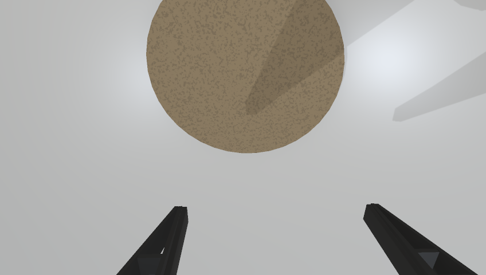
To reach the coaster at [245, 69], the hand has to go left.
To reach the spot at [435, 20], the hand has to go right.
To reach the spot at [395, 65], the hand has to go right.
To reach the spot at [16, 255], the hand has to go left.
Counting only the direction the gripper points, the coaster is ahead of the jaw tips by 4.6 cm.
The remaining forward travel before the fingers are even with the spot at [16, 255] is 10.7 cm.
